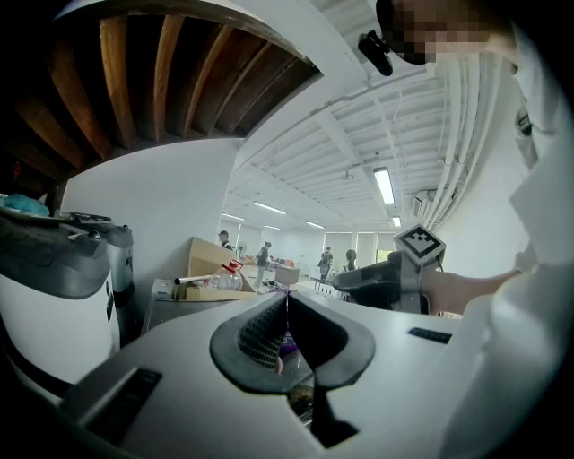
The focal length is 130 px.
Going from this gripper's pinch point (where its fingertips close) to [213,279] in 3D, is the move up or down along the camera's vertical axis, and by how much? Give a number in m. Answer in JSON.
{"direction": "down", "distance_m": 0.336}

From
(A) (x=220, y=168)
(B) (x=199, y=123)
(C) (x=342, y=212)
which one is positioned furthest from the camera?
(C) (x=342, y=212)

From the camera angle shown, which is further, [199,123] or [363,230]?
[363,230]

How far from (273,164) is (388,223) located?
170.19 inches

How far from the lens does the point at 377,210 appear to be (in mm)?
3629

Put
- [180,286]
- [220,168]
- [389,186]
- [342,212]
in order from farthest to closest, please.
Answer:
[342,212] > [389,186] > [220,168] > [180,286]

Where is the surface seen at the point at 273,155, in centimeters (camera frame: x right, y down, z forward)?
(-23.1, -120.9, 211.4)

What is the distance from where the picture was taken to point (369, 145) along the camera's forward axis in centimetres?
151.6

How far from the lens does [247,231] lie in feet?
16.96

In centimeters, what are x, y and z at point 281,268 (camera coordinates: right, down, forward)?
(-20.5, 148.5, 474.9)

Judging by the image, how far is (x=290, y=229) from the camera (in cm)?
484.7

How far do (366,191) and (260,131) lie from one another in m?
2.53

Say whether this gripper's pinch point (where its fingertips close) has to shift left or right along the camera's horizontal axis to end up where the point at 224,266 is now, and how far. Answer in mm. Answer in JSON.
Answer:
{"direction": "left", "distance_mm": 436}

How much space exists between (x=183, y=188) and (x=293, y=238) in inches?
158.93

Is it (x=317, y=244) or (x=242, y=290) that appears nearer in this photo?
(x=242, y=290)

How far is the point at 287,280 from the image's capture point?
4.57 meters

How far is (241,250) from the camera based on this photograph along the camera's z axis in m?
5.03

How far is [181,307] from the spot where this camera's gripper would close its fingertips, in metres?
0.62

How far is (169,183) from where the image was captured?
41.99 inches

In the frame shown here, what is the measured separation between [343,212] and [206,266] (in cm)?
419.2

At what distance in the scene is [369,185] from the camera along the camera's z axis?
210.6cm

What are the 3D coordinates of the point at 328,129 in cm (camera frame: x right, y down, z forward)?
(44.5, -104.5, 122.7)

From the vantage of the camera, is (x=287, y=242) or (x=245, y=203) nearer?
(x=245, y=203)

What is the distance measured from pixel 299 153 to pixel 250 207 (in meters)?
3.03

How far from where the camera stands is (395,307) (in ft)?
0.48

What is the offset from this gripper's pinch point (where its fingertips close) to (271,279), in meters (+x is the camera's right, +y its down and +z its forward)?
(-0.594, 1.907, 4.784)

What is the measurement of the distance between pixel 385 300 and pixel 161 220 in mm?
1647
